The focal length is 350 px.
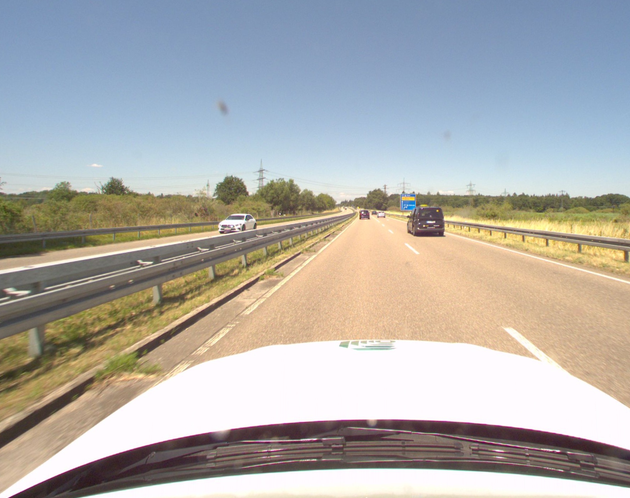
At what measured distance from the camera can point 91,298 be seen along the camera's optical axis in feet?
14.7

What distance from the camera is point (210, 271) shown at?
26.7ft

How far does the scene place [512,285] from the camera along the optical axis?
6490 millimetres

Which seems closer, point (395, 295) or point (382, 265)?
point (395, 295)

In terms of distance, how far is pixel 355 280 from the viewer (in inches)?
297

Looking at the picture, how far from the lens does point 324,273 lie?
8.60 meters

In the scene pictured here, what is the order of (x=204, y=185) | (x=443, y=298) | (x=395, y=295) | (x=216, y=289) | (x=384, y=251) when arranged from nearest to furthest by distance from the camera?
(x=443, y=298), (x=395, y=295), (x=216, y=289), (x=384, y=251), (x=204, y=185)

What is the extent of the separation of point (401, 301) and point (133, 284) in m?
3.93

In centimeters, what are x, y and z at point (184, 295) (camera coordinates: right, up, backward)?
(-221, -76, -659)

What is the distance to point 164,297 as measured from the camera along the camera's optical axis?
20.8 ft

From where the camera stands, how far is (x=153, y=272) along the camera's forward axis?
219 inches

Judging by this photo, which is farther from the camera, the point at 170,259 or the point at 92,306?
the point at 170,259

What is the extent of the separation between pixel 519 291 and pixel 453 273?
197 centimetres

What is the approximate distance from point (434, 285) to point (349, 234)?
15.3 m

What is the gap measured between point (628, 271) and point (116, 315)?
1007 cm

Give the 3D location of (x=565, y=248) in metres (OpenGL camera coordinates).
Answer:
(8.47, -0.03, -10.70)

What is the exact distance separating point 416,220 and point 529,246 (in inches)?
316

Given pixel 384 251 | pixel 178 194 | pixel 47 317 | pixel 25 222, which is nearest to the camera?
pixel 47 317

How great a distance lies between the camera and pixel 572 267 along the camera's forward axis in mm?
8167

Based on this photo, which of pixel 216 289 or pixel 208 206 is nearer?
pixel 216 289

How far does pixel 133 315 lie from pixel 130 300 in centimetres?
110

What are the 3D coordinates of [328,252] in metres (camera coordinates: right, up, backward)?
(0.56, -0.08, -12.82)

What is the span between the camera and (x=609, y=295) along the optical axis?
5455 mm
